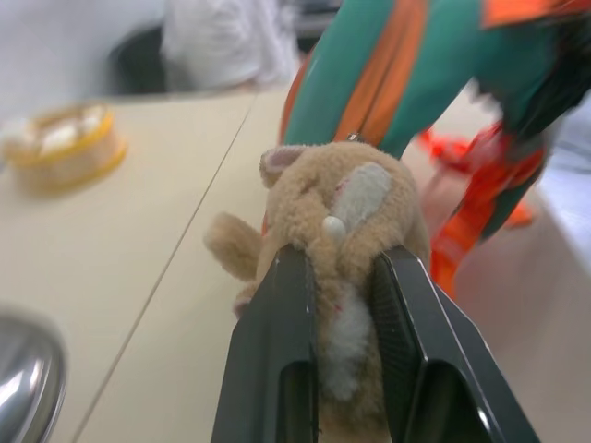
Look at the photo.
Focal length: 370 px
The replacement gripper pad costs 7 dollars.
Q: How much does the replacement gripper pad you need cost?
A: 7 dollars
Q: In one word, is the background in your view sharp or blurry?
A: Blurry
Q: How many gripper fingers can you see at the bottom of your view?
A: Two fingers
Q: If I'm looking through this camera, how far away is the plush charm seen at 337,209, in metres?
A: approximately 0.088 meters
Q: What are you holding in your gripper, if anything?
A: I'm holding a small tan plush animal with white patches.
